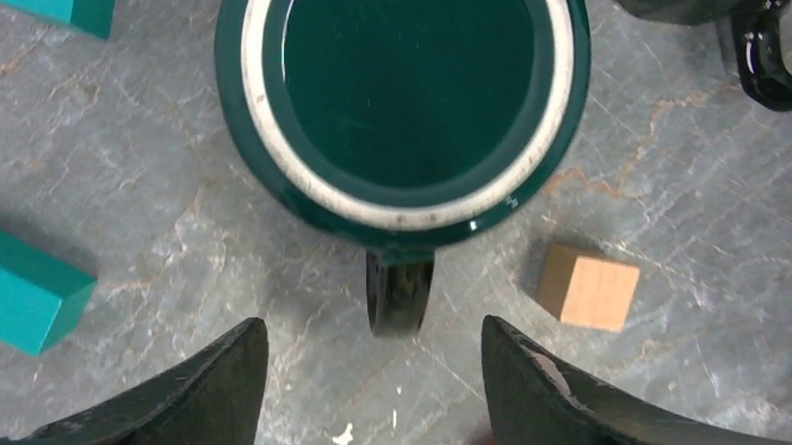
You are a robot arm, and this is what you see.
To reach the green mug, the black handle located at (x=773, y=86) would have to move horizontally in the image, toward the left.
Pushing the black handle to the green mug moves it, in depth from the camera, closer
